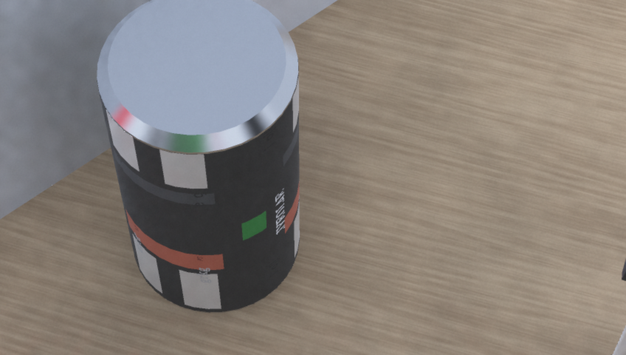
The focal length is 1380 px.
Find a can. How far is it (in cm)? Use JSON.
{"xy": [205, 148], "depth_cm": 43.5}
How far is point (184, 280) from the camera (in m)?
0.512
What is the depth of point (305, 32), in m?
0.609
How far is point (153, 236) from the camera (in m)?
0.493
